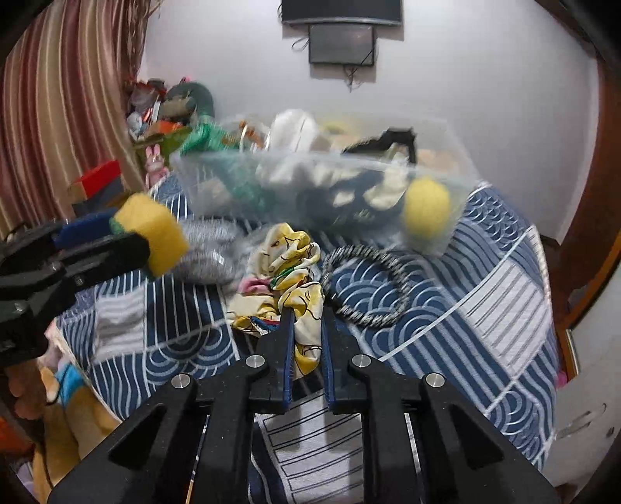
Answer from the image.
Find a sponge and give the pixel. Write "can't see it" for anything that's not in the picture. column 155, row 232
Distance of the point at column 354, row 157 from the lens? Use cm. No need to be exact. Roughly 14 cm
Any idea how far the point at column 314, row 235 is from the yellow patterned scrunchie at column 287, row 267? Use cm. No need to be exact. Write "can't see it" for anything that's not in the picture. Roughly 8 cm
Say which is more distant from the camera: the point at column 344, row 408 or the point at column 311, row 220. The point at column 311, row 220
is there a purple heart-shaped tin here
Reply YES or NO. NO
